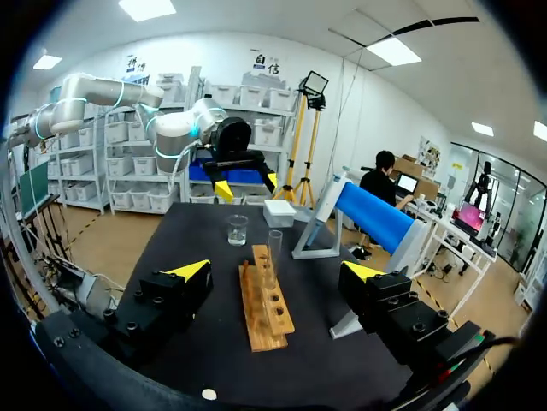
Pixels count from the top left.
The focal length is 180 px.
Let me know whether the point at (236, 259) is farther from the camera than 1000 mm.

No.

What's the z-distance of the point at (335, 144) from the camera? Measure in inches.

103.2 in.

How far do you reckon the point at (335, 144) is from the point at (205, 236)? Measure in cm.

255.2 cm.

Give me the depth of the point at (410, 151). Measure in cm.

304.9 cm.

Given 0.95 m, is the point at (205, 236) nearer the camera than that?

Yes.

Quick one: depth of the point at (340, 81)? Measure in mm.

2249 mm.

